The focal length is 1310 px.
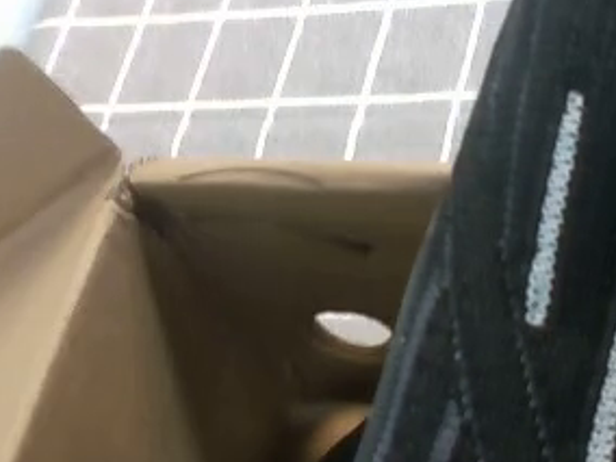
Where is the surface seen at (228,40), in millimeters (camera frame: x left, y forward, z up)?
(36, 614, 86)

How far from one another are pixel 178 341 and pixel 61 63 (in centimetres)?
30.2

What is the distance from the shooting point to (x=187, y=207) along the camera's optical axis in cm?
36.2

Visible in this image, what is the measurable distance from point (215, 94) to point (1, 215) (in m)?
0.19

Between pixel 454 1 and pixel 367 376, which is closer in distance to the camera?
pixel 367 376

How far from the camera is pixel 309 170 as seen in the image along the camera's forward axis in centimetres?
33.8

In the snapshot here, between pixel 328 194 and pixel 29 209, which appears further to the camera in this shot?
pixel 29 209

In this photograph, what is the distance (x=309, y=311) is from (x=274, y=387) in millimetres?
47

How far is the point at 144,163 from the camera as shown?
0.37 meters

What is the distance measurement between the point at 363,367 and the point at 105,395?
0.10 m

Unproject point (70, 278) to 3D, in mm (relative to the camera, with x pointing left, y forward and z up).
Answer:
(63, 356, -13)

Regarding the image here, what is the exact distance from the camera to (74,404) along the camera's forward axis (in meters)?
0.35

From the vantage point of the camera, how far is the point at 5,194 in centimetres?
41.4

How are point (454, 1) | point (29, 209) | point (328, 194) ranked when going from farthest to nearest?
point (454, 1), point (29, 209), point (328, 194)

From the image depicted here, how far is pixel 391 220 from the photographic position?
0.34 metres

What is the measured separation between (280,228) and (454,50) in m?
0.22

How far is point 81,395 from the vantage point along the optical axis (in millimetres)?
348

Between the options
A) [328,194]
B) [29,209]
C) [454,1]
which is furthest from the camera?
[454,1]

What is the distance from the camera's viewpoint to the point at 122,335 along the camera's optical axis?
0.36m

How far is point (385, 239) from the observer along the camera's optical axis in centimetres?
34.8

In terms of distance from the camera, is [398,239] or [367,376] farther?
[367,376]

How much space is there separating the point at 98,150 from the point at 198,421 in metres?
0.09

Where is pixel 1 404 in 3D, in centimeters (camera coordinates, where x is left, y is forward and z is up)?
(8.1, 35.0, -4.6)
